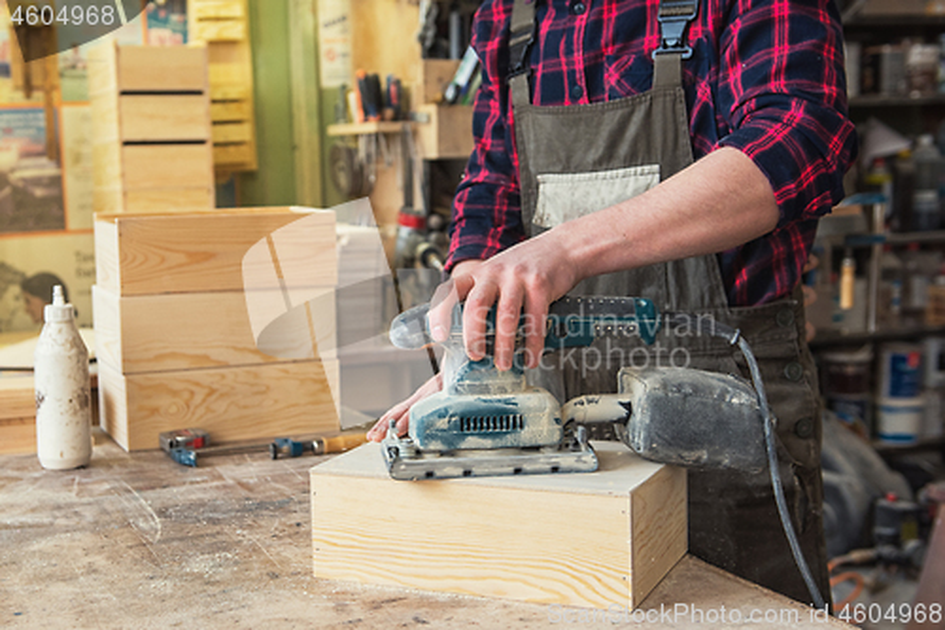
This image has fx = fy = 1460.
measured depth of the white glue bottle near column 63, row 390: 1.84 m.
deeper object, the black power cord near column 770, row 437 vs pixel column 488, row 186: Pixel column 488, row 186.
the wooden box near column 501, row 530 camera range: 1.37 m.
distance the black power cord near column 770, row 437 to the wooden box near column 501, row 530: 0.27 m.
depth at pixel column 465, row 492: 1.38 m.
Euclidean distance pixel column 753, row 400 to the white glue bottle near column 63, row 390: 0.89 m.
